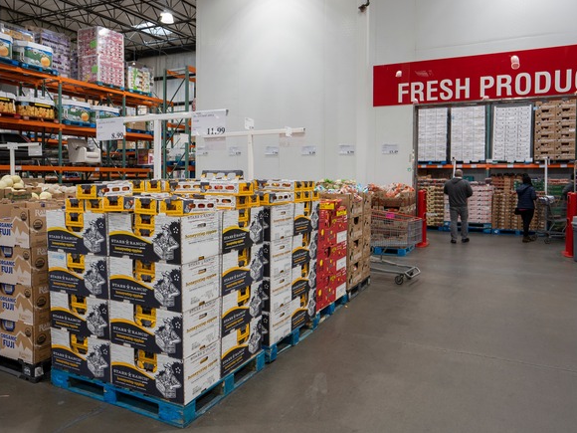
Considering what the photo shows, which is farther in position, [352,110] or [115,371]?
[352,110]

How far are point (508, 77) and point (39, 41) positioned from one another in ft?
44.5

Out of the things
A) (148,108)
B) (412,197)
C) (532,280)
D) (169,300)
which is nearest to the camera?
(169,300)

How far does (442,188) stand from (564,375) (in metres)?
10.3

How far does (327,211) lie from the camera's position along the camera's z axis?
16.5ft

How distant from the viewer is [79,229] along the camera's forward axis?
326cm

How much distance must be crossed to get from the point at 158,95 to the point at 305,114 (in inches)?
824

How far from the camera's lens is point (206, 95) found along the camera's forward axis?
12438 millimetres

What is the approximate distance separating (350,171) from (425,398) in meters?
7.77

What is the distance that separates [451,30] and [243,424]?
11.0m

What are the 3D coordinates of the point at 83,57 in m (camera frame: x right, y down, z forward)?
(-5.64, -4.37, 12.69)

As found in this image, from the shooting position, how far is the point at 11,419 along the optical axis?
2978 millimetres

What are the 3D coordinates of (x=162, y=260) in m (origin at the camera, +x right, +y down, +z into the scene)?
(-0.79, 0.27, 2.91)

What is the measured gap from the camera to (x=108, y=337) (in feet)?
10.4

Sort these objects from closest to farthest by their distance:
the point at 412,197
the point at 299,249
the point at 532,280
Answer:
the point at 299,249
the point at 532,280
the point at 412,197

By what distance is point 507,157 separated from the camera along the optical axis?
43.3 ft

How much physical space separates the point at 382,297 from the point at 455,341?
1.70 meters

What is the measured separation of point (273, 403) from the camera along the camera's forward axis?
3271 mm

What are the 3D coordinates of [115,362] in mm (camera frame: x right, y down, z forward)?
(-1174, 994, 3155)

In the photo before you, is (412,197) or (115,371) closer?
(115,371)

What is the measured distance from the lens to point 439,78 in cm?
1129

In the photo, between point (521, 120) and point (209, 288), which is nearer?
point (209, 288)

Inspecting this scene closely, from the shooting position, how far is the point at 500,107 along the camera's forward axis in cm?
1320
